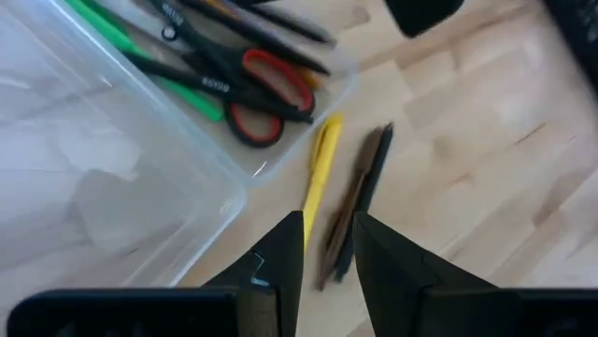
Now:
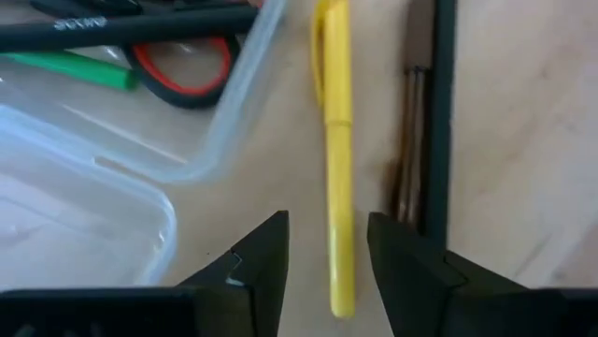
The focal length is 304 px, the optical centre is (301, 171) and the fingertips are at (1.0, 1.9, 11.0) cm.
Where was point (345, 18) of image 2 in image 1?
[337, 132]
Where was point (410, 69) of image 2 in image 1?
[359, 170]
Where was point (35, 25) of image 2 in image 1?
[188, 74]
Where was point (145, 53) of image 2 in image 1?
[235, 108]
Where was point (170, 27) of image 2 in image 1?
[258, 105]
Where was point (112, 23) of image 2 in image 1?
[231, 91]
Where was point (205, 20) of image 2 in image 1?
[276, 109]
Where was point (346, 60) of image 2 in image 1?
[331, 153]
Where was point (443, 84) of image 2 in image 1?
[371, 183]
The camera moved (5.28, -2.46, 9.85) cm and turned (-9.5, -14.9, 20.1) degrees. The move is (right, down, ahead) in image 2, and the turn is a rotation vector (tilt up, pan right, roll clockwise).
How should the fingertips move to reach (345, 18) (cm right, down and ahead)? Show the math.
Match in image 1: (337, 132)
Lens distortion: small
Without the rotation = (337, 132) rotated by (9.5, 14.9, -20.1) degrees = (396, 50)
Disparity in x = 396 - 345 = 51 px
Pixels from centre = 396 - 301 = 95 px
Depth = (focal length * move right - pixels from centre * move ahead) / disparity = (304 * 5.28 - 95 * 9.85) / 51 = (1605.12 - 935.75) / 51 = 669.37 / 51 = 13.1 cm
Right of the camera = (x - centre x) * depth / focal length = (345 - 301) * 13.1 / 304 = 1.9 cm
Down from the camera = (y - centre y) * depth / focal length = (18 - 171) * 13.1 / 304 = -6.6 cm
From the fingertips = (right, down, depth) - fingertips = (1.9, -6.6, 13.1) - (1.0, 1.9, 11.0) = (0.9, -8.5, 2.1) cm
Between the fingers? no
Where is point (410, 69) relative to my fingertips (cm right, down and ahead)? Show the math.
Match in image 1: (359, 170)
Lens distortion: small
Without the rotation = (359, 170) rotated by (9.5, 14.9, -20.1) degrees = (434, 80)
Disparity in x = 434 - 410 = 24 px
Pixels from centre = 434 - 301 = 133 px
Depth = (focal length * move right - pixels from centre * move ahead) / disparity = (304 * 5.28 - 133 * 9.85) / 24 = (1605.12 - 1310.05) / 24 = 295.07 / 24 = 12.3 cm
Right of the camera = (x - centre x) * depth / focal length = (410 - 301) * 12.3 / 304 = 4.4 cm
Down from the camera = (y - centre y) * depth / focal length = (69 - 171) * 12.3 / 304 = -4.1 cm
From the fingertips = (right, down, depth) - fingertips = (4.4, -4.1, 12.3) - (1.0, 1.9, 11.0) = (3.4, -6.0, 1.3) cm
Between the fingers? no
